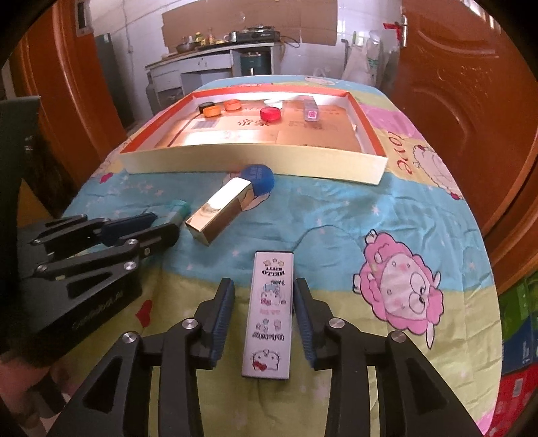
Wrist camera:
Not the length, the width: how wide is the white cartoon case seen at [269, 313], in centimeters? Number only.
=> 2.4
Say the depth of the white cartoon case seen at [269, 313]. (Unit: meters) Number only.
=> 0.108
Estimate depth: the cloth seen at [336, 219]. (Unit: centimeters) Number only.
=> 15.7
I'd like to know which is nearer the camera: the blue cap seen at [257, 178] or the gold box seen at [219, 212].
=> gold box
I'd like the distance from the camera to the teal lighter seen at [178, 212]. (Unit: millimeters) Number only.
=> 160
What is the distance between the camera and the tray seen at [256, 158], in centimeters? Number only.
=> 18.3
